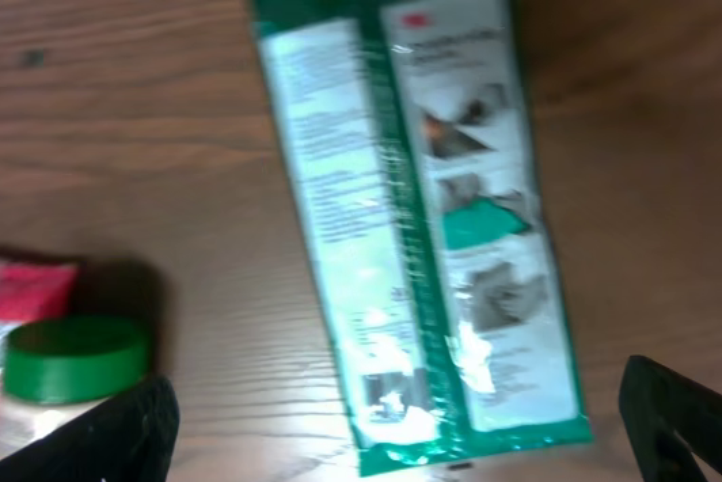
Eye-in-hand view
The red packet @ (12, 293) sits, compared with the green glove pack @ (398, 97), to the left in the photo.
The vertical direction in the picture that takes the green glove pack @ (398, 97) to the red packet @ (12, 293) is down.
